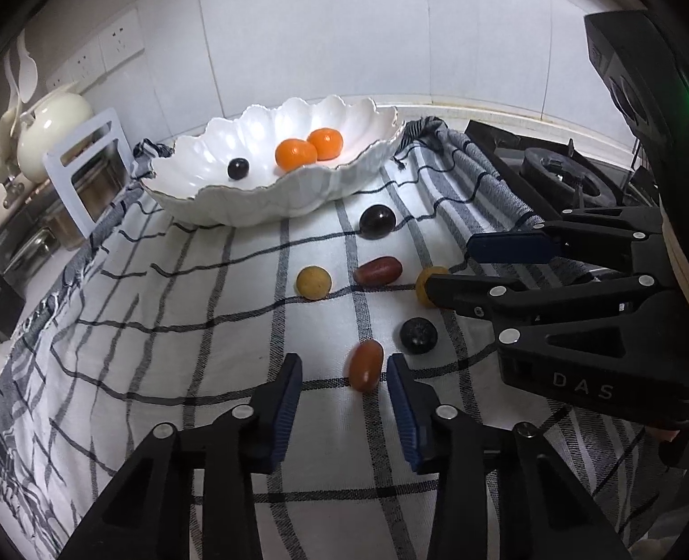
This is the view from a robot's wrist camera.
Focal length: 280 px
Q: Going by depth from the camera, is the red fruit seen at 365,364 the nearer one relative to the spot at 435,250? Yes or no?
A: Yes.
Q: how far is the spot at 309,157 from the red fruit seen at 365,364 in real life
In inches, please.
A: 8.9
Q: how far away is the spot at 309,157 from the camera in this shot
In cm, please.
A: 27.4
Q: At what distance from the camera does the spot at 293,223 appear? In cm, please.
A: 24.4
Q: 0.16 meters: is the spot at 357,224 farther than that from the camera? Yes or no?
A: Yes.
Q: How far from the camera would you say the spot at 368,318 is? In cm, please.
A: 17.1
